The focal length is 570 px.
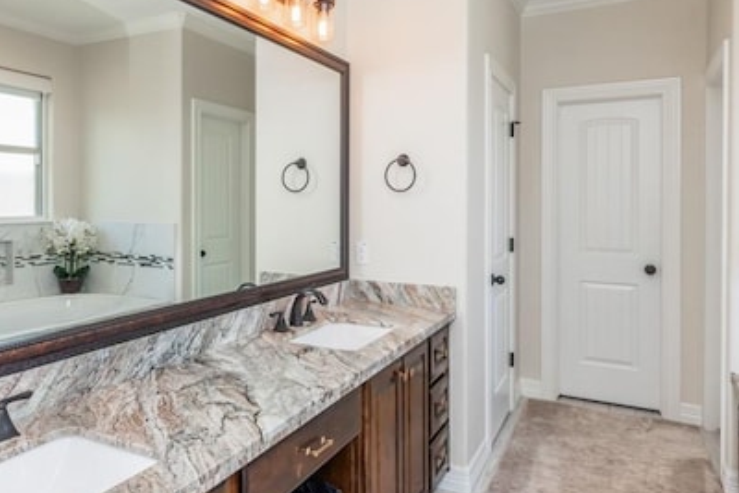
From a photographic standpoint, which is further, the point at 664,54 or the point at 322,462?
the point at 664,54

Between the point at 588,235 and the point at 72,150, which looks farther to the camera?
the point at 588,235

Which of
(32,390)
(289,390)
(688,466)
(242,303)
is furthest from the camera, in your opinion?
(688,466)

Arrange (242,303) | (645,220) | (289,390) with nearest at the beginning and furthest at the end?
1. (289,390)
2. (242,303)
3. (645,220)

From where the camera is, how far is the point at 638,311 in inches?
150

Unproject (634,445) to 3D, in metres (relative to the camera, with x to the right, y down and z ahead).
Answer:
(1.47, 1.11, 3.33)

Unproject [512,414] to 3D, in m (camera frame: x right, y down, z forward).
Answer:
(0.90, 1.07, 3.75)

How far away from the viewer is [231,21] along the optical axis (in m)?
2.01

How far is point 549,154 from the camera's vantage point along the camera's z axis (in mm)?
3901

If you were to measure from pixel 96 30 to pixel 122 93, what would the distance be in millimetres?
178

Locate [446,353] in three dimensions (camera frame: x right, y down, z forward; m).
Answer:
(0.35, 0.49, 2.68)

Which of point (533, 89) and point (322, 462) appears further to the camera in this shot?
point (533, 89)

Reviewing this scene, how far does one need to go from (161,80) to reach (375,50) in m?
1.37

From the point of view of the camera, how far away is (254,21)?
6.97 feet

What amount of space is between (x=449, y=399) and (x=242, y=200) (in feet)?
4.50

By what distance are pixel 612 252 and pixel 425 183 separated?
1.74 metres

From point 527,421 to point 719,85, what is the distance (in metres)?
2.28

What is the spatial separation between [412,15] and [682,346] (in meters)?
2.60

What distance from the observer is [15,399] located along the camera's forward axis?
1.23m

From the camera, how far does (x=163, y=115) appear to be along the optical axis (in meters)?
1.75

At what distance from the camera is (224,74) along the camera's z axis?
2032 mm

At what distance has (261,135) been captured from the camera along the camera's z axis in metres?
2.30

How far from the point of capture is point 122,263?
1.62 m
